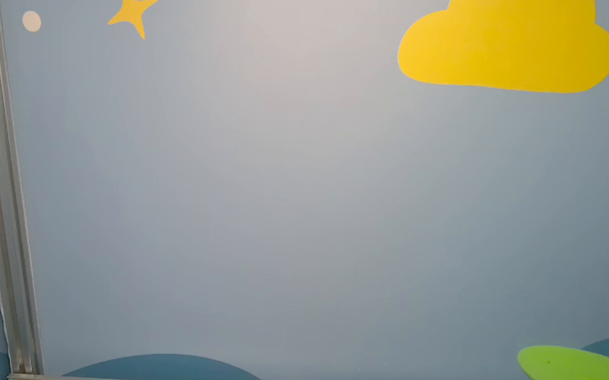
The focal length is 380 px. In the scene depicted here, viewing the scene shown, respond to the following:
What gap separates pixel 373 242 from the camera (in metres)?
0.53

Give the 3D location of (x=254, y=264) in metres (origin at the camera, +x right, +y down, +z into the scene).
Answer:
(-0.069, 0.096, 0.501)

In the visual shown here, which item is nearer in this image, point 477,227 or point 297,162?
point 297,162

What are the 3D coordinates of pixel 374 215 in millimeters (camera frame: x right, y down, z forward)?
(87, 37, 519)

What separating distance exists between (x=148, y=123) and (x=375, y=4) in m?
0.29

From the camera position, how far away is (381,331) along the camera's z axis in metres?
0.55

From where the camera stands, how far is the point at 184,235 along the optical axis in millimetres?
480

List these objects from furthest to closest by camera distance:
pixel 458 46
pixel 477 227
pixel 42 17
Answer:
1. pixel 477 227
2. pixel 458 46
3. pixel 42 17

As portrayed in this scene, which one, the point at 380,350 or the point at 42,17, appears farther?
the point at 380,350

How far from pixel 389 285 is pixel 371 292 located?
26 millimetres

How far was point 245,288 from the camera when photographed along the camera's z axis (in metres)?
0.50

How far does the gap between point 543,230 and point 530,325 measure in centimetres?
13.3

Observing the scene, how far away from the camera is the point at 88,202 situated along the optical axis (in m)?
0.45

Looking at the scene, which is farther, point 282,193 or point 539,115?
point 539,115

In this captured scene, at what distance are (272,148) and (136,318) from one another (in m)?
0.29

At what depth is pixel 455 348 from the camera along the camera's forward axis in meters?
0.57

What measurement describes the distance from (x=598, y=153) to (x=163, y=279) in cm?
57.1

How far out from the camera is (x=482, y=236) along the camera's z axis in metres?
0.55

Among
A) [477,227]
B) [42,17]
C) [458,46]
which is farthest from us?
[477,227]

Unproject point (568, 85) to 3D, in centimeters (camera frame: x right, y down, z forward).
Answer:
(30.0, -10.4, 53.7)

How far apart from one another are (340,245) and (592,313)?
1.237ft

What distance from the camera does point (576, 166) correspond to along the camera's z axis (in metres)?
0.56

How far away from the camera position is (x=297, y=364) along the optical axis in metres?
0.53
